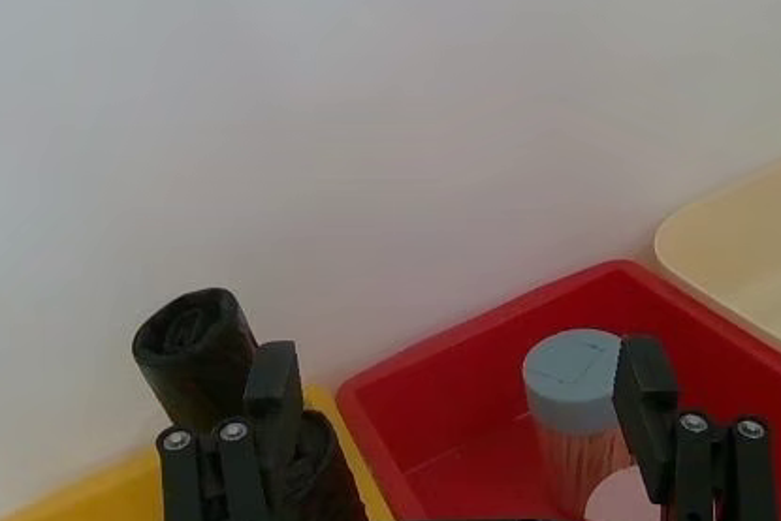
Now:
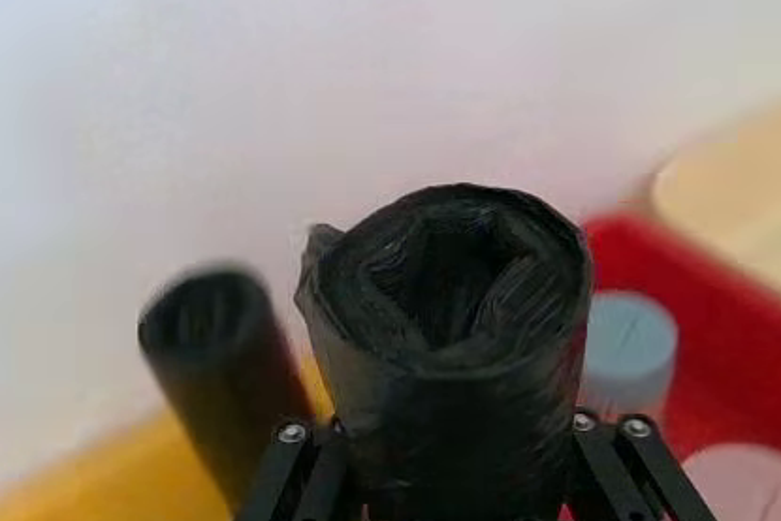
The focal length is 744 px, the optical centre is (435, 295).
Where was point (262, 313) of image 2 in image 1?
[230, 322]
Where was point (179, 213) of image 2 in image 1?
[195, 251]
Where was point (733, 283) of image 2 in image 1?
[719, 323]
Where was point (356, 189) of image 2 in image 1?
[355, 234]
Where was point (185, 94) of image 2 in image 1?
[197, 154]
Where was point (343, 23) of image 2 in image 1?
[335, 92]
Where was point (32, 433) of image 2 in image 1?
[75, 433]
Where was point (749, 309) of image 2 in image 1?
[732, 348]
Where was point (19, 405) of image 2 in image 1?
[64, 407]
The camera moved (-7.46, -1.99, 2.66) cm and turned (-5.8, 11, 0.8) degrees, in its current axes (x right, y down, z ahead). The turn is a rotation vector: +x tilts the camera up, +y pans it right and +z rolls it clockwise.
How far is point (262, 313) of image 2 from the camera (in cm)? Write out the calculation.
In image 1: (230, 322)
Lens distortion: small
Corrected for the turn = (230, 322) rotated by (5.8, -11, -0.8) degrees = (65, 250)
Shift in x = 65 - 262 = -197 px
Pixels from centre = 65 - 435 = -370 px
Depth = (focal length * move right - pixels from centre * move ahead) / shift = (744 * (-7.46) - (-370) * 2.66) / (-197) = (-5550.24 - (-984.2)) / (-197) = -4566.04 / (-197) = 23.2 cm
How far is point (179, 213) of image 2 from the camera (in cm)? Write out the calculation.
In image 1: (195, 251)
Lens distortion: small
Corrected for the turn = (195, 251) rotated by (5.8, -11, -0.8) degrees = (19, 172)
Shift in x = 19 - 179 = -160 px
Pixels from centre = 19 - 435 = -416 px
Depth = (focal length * move right - pixels from centre * move ahead) / shift = (744 * (-7.46) - (-416) * 2.66) / (-160) = (-5550.24 - (-1106.56)) / (-160) = -4443.68 / (-160) = 27.8 cm
